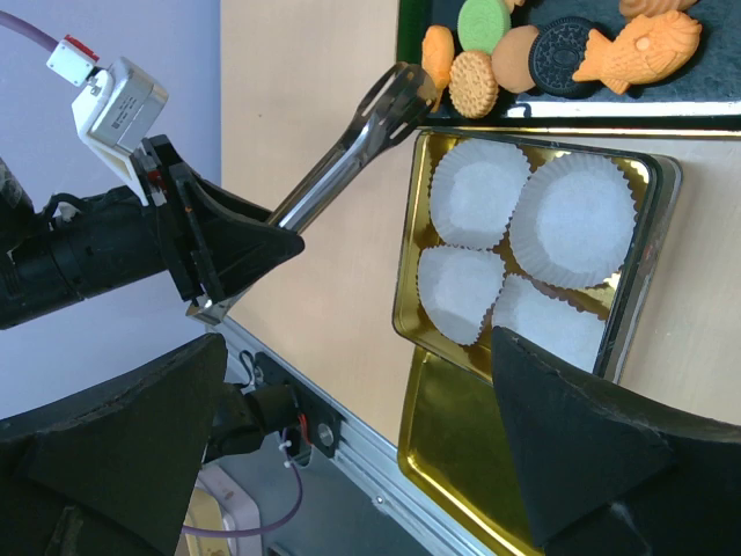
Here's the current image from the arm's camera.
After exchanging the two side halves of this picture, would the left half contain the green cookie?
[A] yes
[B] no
A
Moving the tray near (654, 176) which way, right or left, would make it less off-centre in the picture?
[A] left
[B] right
A
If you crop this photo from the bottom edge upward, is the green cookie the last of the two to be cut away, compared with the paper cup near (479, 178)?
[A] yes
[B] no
A
